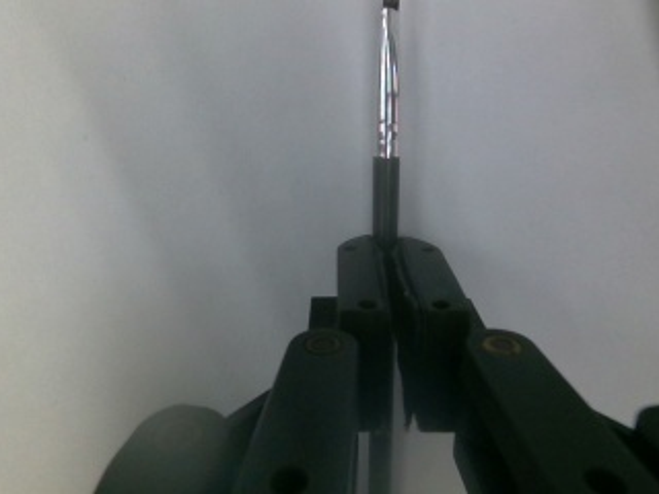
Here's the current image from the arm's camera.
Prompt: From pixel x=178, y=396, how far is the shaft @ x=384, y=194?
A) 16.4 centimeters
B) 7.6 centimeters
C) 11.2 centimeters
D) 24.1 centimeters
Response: B

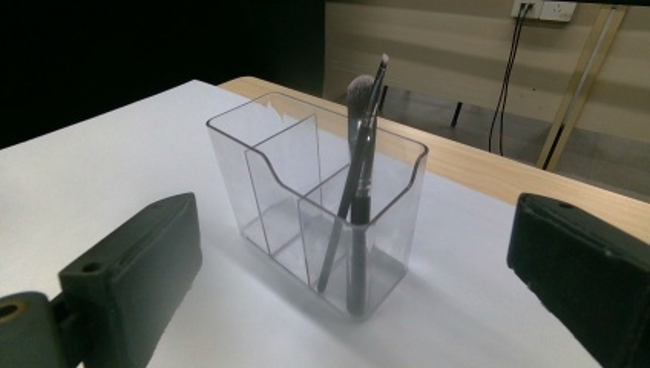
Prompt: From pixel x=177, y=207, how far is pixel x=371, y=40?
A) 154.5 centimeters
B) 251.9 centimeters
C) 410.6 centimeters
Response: A

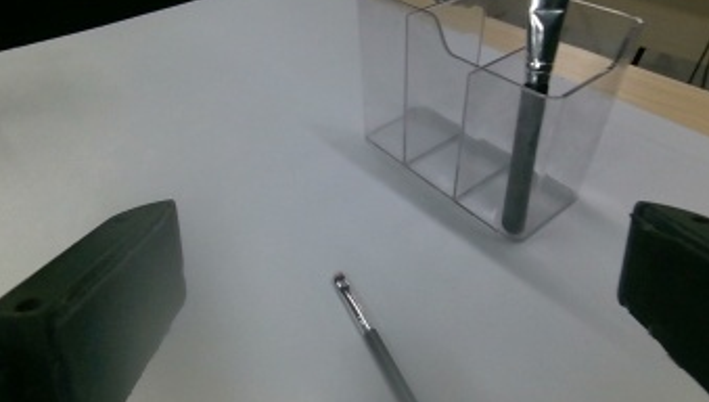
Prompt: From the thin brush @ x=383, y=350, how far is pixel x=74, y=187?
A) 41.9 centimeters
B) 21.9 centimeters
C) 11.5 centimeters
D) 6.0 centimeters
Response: B

